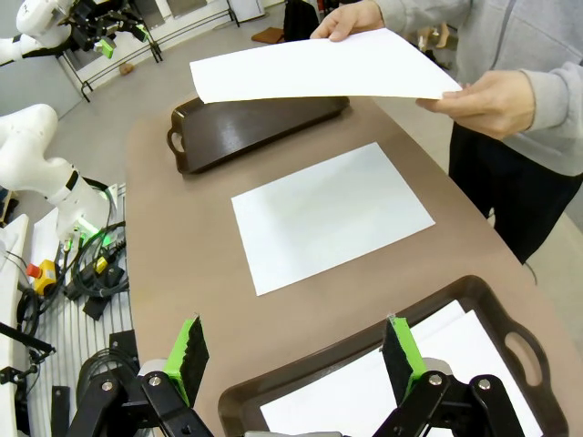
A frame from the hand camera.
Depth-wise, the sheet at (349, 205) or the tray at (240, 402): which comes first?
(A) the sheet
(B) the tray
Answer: B
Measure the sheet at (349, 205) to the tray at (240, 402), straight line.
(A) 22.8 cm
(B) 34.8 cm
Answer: B
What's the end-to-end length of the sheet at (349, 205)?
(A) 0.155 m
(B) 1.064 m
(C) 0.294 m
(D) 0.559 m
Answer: C
